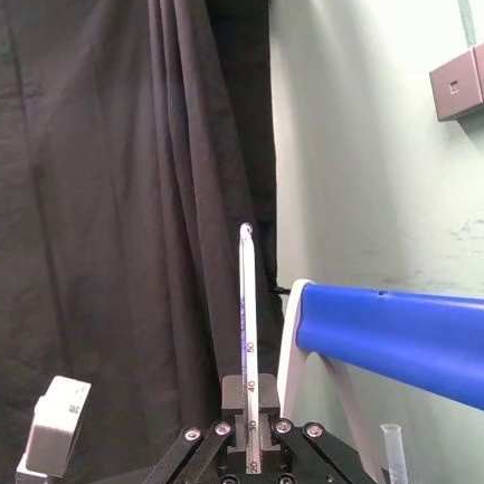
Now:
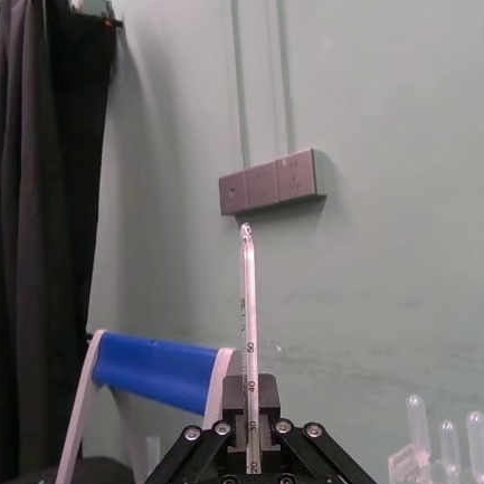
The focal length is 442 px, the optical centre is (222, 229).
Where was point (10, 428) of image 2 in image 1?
[212, 387]
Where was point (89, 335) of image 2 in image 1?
[283, 289]
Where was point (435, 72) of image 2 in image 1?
out of view
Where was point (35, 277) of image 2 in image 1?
[216, 228]
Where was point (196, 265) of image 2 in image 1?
[404, 196]
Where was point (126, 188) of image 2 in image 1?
[303, 120]
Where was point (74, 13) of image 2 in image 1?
out of view
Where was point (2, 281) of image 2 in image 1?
[185, 235]
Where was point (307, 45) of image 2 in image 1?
out of view
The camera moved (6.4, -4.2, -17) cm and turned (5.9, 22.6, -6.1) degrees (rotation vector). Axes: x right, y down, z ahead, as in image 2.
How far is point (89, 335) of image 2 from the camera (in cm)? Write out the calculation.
Same point in image 1: (283, 289)
Lens distortion: small
Without the rotation = (283, 289) rotated by (-5.9, -22.6, 6.1) degrees = (96, 336)
Shift in x = 96 - 89 = 7 px, too small to triangulate
Estimated depth: about 132.4 cm
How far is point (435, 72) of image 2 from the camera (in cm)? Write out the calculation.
Same point in image 1: out of view, so can't triangulate
Estimated depth: about 67.7 cm
